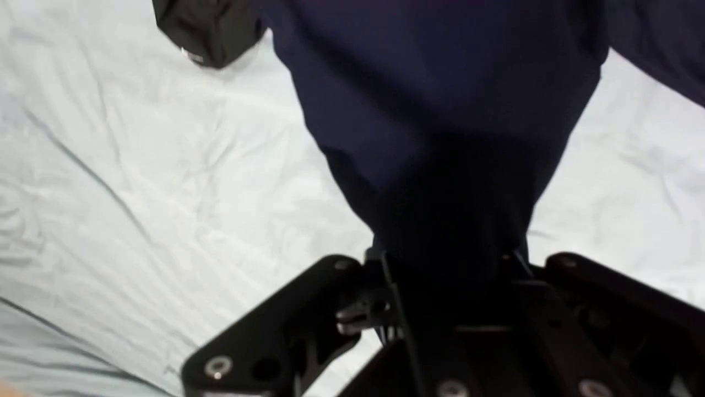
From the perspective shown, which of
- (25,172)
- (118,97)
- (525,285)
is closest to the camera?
(525,285)

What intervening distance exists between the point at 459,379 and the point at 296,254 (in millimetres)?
596

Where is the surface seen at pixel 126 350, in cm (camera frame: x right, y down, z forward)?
(-43.5, 28.6, 77.0)

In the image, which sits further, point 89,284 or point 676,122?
point 89,284

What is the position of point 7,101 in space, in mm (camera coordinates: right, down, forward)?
(-586, -168, 684)

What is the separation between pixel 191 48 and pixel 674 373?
21.12 inches

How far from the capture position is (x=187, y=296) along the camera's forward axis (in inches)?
28.98

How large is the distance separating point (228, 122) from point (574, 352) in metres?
0.549

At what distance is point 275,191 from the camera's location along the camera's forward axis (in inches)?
23.66

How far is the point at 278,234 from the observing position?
644mm

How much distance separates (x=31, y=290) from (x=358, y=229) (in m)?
0.673

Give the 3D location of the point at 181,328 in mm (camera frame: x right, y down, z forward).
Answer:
(-323, 238, 753)

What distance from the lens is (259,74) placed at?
50.7cm

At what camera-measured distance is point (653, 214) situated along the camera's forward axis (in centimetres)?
44.3

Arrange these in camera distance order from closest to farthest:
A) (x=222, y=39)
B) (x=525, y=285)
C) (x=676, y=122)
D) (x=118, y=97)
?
(x=525, y=285), (x=676, y=122), (x=222, y=39), (x=118, y=97)

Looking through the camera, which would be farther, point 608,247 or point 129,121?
point 129,121

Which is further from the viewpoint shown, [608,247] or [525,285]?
[608,247]

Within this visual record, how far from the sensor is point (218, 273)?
2.302ft

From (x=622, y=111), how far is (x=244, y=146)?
456 millimetres

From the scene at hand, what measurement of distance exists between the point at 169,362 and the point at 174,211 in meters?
0.306

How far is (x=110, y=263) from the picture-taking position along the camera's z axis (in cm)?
75.8

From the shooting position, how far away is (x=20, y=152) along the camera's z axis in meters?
0.742

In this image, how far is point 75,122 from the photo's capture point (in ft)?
2.165
